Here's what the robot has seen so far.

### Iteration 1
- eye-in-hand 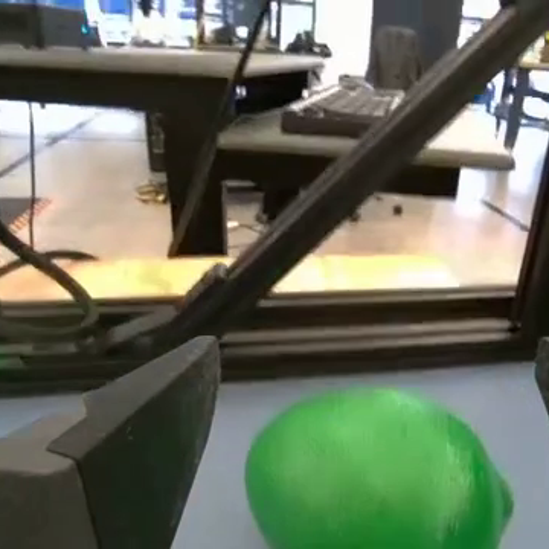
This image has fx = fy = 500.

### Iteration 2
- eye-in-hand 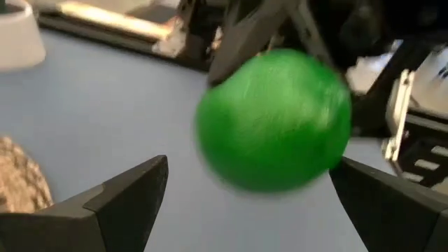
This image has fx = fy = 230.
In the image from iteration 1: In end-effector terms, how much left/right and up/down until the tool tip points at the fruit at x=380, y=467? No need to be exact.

In the wrist camera view, aligning the jaws with the fruit at x=380, y=467 takes a move of 0 cm right and 4 cm down.


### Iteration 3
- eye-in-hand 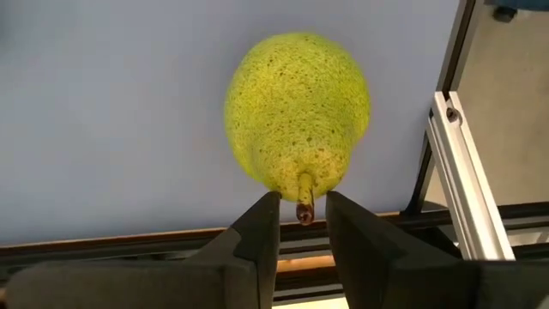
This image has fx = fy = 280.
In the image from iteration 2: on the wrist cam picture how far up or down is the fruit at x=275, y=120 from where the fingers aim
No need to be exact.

The gripper's vertical error to the fruit at x=275, y=120, expressed in its own frame, is 3 cm up.

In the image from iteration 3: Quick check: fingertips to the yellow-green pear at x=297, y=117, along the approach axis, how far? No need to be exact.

The along-axis distance from the fingertips to the yellow-green pear at x=297, y=117 works out to 2 cm.

